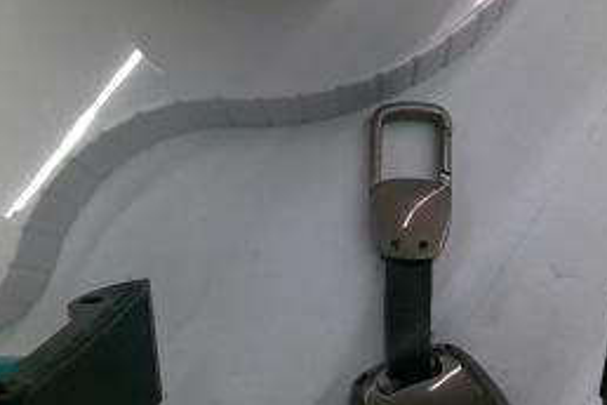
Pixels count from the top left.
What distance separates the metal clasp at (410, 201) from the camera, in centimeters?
13.0 centimeters
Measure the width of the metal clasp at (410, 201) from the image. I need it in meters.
0.020 meters
